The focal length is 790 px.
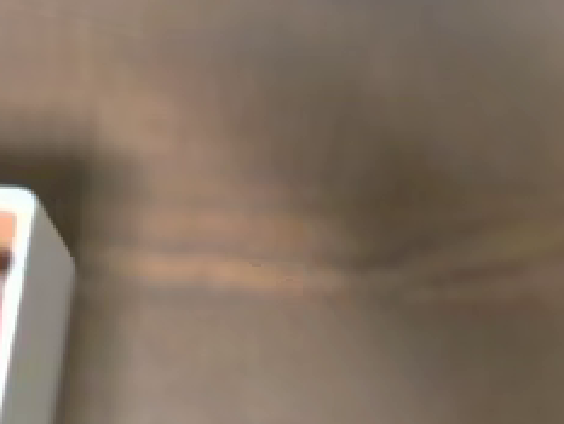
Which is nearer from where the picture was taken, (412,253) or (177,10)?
(412,253)

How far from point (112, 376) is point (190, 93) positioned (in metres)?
0.162

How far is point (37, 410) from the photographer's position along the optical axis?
0.348 meters

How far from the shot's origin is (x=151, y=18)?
0.467m

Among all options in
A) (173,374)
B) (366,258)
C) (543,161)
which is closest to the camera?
(173,374)

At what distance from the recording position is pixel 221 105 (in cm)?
45.1

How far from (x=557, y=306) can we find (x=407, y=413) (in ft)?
0.330

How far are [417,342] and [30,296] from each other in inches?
7.71

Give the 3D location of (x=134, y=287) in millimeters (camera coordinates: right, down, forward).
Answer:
(-76, 38, 411)

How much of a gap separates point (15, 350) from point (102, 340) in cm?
9.7

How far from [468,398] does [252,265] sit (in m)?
0.128

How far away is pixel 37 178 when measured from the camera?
427 millimetres

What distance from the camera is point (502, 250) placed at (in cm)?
43.2

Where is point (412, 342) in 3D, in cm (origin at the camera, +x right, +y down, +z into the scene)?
(6.7, 6.6, 41.2)

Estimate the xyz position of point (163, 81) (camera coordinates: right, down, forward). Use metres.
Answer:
(-0.069, -0.076, 0.454)

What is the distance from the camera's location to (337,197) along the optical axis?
1.432 ft

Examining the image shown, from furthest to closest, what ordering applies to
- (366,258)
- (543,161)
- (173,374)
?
(543,161) → (366,258) → (173,374)

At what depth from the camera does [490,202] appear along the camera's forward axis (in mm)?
442

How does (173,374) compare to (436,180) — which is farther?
(436,180)

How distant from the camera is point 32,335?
1.085ft

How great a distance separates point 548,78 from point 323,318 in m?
0.206

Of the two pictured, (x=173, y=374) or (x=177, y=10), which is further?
(x=177, y=10)

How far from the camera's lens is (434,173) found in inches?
17.53
